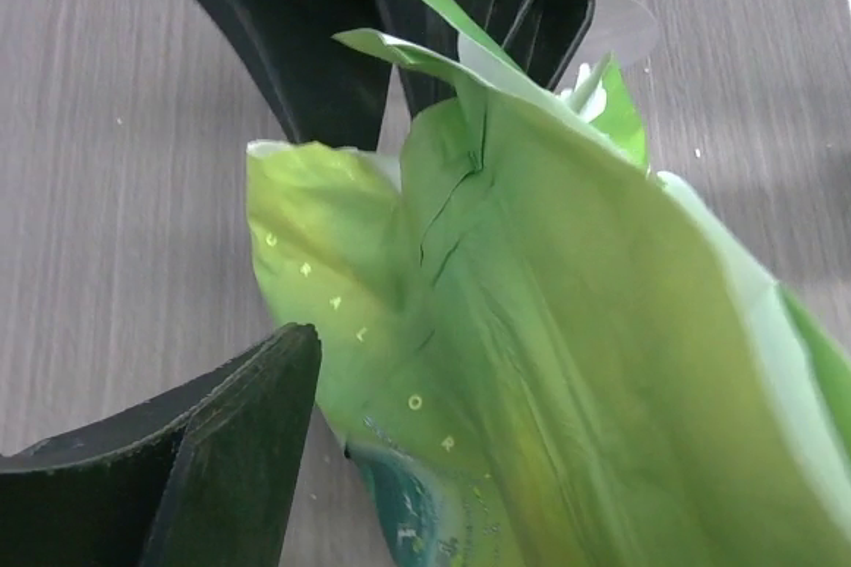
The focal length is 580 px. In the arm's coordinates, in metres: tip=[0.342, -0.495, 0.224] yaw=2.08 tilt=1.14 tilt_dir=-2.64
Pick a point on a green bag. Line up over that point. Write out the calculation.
Green bag: at (596, 422)
Where the gripper would land: (458, 390)
Gap right in the picture ≈ 0.026 m
Gap up in the picture ≈ -0.020 m
Picture right, in the arm's axes = (cos(yaw), sin(yaw)) = (cos(2.08), sin(2.08)) = (-0.487, 0.873)
Picture up, in the arm's axes = (-sin(yaw), cos(yaw)) = (-0.873, -0.487)
Move = gap right × picture right + gap up × picture up = 0.026 × (-0.487, 0.873) + (-0.020) × (-0.873, -0.487) = (0.005, 0.032) m
Target = tip + move = (0.342, -0.495) + (0.005, 0.032) = (0.347, -0.463) m
Length of the move = √(0.005² + 0.032²) = 0.032 m
Lined up to begin with (within 0.02 m)? 0.032 ≥ 0.02, so no
